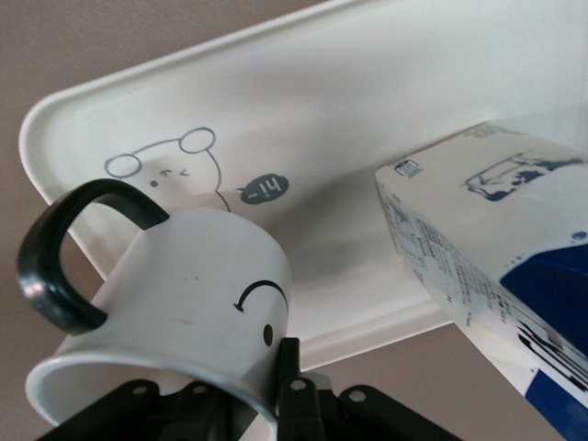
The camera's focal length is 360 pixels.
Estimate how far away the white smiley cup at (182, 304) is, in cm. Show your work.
Real size ≈ 9.5 cm
Endpoints: (30, 300), (287, 308)
Size in pixels = √((287 − 30)² + (308 − 300)²) = 257 px
Distance = focal length × real size ÷ size in pixels = 360 × 9.5 ÷ 257 = 13.3 cm
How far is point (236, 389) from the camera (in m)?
0.11
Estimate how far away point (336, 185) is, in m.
0.21
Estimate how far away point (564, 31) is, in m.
0.19
